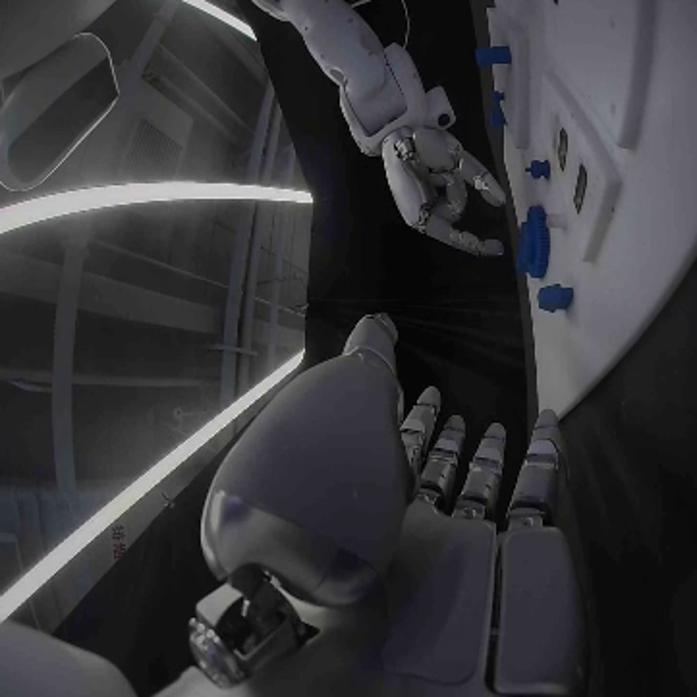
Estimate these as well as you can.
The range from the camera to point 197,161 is 198 cm.
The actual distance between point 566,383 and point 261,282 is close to 263 cm.
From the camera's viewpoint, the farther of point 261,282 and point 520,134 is point 261,282.
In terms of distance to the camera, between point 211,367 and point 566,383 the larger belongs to point 211,367.
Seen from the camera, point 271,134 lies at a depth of 264 cm.
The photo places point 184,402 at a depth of 199 cm.
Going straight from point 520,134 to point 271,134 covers 325 cm.
